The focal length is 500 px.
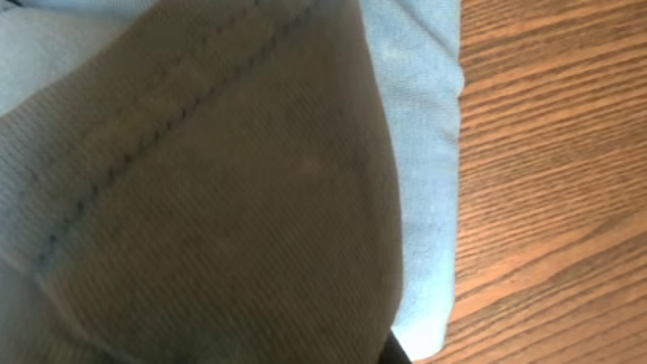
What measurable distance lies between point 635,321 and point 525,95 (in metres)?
0.131

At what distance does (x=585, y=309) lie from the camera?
0.762 ft

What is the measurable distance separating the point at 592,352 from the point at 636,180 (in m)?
0.090

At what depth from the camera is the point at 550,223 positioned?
212 mm

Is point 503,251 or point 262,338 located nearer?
point 262,338

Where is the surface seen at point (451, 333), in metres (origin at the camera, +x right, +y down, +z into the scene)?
(0.058, 0.069, 0.232)

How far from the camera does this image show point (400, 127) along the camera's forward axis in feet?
0.528

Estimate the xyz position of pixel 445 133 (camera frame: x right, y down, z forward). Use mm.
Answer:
(41, -16, 167)

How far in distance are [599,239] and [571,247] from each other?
1.3 cm

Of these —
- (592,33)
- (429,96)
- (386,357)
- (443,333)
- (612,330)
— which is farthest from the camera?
(612,330)

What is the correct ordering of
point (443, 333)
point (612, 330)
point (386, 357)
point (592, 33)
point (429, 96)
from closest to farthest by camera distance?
point (386, 357) → point (429, 96) → point (592, 33) → point (443, 333) → point (612, 330)

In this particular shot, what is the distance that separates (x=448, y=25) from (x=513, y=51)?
0.040 metres

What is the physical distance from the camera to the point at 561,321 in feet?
0.768

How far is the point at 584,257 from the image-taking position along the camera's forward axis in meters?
0.221

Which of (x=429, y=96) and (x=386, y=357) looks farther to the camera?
(x=429, y=96)

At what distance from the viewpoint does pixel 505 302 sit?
22.7 centimetres

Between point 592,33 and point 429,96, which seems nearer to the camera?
point 429,96

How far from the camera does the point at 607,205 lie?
0.693ft

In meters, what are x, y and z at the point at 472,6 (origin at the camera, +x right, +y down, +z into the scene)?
(0.053, -0.062, 0.174)

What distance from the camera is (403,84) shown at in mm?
155

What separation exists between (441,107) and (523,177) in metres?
0.062

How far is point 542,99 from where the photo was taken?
0.190m

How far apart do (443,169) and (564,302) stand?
10.8cm
